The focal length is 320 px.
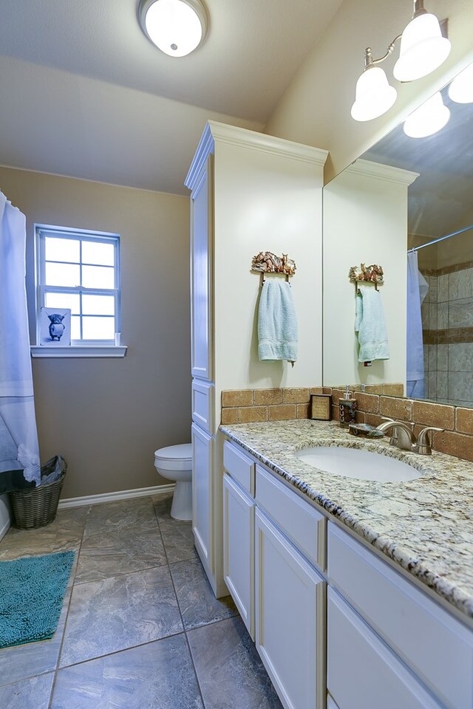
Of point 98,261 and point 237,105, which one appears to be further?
point 98,261

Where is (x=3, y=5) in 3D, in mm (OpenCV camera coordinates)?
(-989, -1481, 1364)

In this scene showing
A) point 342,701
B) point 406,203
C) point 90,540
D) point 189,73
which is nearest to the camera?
point 342,701

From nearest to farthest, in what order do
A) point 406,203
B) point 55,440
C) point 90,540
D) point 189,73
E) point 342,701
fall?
point 342,701 → point 406,203 → point 189,73 → point 90,540 → point 55,440

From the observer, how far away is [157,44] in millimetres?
1503

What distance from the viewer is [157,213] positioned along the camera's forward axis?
2736mm

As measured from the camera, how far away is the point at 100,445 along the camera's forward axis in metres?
2.60

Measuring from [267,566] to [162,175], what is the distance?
264 cm

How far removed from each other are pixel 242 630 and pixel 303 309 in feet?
4.84

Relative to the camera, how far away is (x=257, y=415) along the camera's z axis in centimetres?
158

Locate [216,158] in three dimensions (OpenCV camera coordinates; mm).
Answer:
(-91, -914, 1499)

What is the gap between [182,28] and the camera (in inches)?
56.2

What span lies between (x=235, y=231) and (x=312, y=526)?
50.1 inches

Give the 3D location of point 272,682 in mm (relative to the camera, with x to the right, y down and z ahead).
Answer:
(113, 1031, 1012)

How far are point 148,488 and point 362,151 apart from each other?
9.02 feet

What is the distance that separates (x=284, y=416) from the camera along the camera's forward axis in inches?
63.7

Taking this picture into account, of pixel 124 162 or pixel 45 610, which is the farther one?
pixel 124 162

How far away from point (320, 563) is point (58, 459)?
2.31 metres

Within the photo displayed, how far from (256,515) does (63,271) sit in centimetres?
243

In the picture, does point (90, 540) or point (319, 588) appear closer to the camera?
point (319, 588)

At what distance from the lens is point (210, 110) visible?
197cm

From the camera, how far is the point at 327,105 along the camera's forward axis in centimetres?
161

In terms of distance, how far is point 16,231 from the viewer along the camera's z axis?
2090mm
